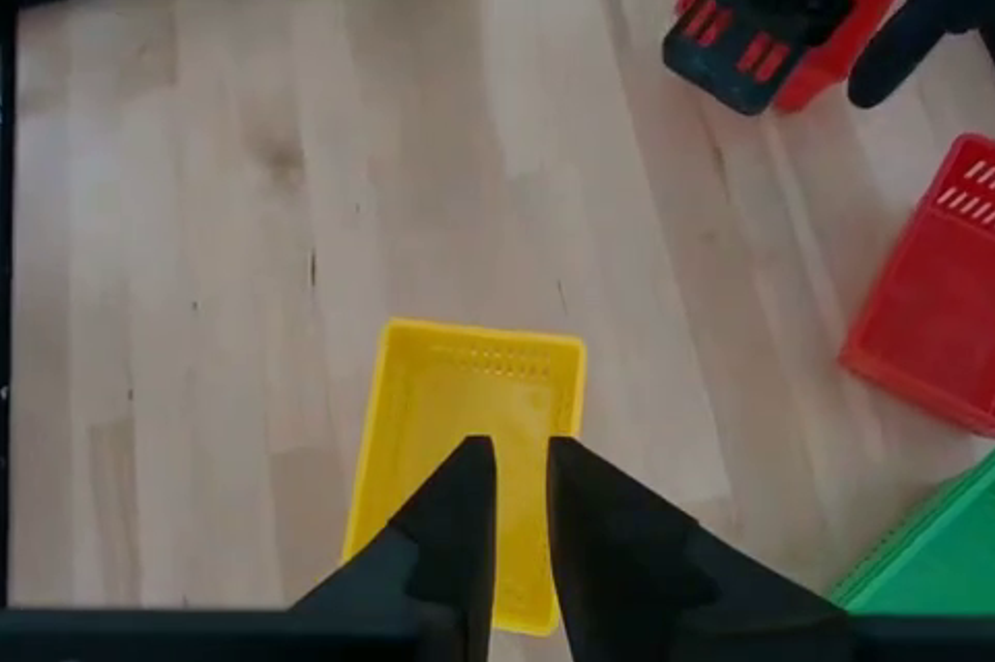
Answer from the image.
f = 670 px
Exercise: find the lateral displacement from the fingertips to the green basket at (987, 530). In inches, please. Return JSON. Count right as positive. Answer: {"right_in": 11.4}
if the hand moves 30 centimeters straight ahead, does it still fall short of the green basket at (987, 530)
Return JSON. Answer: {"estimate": false}
